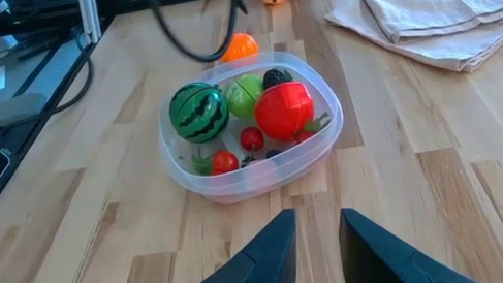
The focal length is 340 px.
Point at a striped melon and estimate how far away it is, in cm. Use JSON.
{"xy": [197, 105], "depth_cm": 30.7}
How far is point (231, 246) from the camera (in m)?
0.276
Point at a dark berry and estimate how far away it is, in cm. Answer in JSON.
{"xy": [276, 76], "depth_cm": 33.4}
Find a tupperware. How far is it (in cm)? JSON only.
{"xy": [234, 186], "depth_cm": 26.8}
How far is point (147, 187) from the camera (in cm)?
33.3
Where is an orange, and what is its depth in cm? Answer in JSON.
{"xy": [244, 46], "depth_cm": 43.7}
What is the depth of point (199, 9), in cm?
61.3
